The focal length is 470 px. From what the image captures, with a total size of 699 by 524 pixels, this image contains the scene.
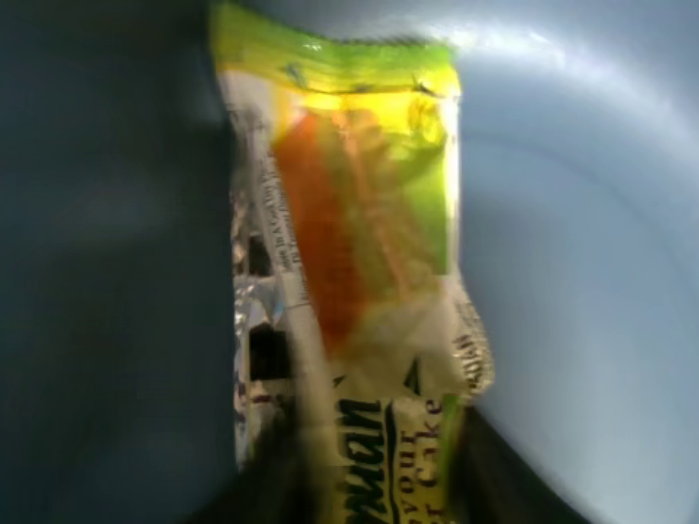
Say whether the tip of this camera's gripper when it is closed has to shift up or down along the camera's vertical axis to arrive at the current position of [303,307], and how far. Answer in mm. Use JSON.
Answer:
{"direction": "up", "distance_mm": 26}

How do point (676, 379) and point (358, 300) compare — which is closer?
point (358, 300)

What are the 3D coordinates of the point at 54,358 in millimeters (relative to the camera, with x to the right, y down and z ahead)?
(-62, 21, 104)

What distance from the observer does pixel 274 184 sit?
0.085m

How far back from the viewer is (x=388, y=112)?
0.090 m

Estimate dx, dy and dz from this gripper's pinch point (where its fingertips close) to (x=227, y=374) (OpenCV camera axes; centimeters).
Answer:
(-3.1, -1.0, 0.6)

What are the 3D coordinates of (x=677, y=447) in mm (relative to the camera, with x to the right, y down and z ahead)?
(77, 44, 105)

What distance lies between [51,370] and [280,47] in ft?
0.269

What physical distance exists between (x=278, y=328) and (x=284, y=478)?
0.024m

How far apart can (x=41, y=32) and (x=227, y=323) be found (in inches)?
3.00

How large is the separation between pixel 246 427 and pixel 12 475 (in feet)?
0.186

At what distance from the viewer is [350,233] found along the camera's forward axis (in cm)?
8.4

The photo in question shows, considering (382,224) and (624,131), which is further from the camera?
(624,131)

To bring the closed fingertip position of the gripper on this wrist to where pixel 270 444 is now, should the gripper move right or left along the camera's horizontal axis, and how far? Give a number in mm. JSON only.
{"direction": "left", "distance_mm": 18}

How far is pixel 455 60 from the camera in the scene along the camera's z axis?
10.0cm

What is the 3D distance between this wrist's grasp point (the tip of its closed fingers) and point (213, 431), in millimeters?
34

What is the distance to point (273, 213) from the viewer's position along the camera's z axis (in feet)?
0.275

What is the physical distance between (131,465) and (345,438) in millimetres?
50

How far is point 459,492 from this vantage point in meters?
0.080

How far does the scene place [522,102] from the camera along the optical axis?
102 millimetres

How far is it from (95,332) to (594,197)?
0.117 m

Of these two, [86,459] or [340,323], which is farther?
[86,459]

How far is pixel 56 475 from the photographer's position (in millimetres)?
101

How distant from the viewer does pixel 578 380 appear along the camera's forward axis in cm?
10.6

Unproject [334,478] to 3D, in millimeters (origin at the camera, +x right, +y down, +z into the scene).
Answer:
(-2, 36, 80)
